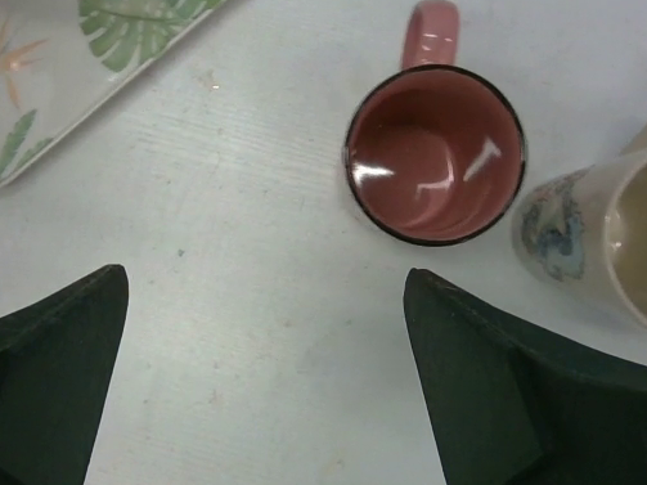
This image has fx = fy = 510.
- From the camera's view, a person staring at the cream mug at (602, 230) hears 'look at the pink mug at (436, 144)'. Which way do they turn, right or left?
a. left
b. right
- a
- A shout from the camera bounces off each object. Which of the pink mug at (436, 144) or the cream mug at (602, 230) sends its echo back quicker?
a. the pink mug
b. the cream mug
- b
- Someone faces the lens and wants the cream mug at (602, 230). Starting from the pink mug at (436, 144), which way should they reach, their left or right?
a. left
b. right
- a
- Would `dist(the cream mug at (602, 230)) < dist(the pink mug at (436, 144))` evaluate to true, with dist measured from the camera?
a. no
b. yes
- b
